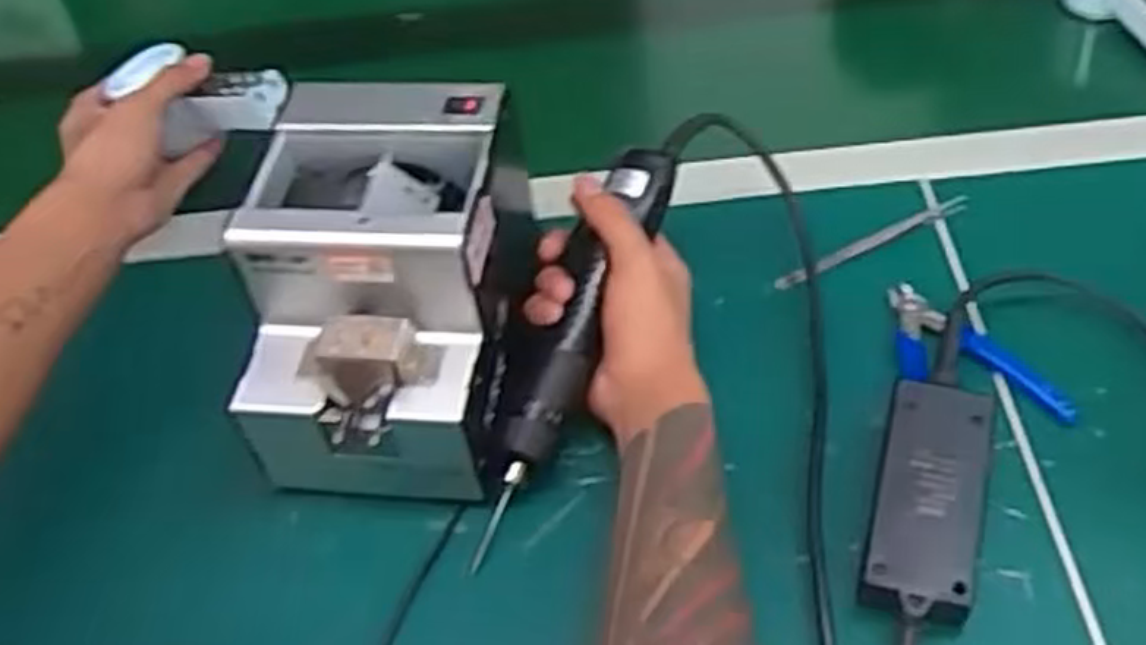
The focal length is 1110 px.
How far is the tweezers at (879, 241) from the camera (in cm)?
69.3
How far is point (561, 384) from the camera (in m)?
0.597
